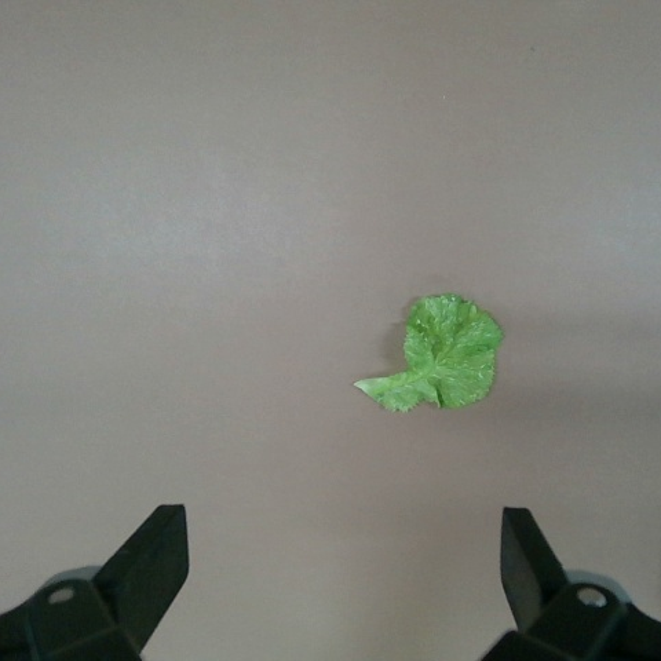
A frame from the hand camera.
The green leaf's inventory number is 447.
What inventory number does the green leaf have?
447

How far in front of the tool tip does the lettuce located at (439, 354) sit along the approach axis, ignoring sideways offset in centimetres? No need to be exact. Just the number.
43

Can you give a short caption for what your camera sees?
Green leaf on a plain surface below a black gripper

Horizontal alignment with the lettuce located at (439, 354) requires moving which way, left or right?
right

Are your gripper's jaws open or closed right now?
Open

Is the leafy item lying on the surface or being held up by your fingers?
Lying on the surface

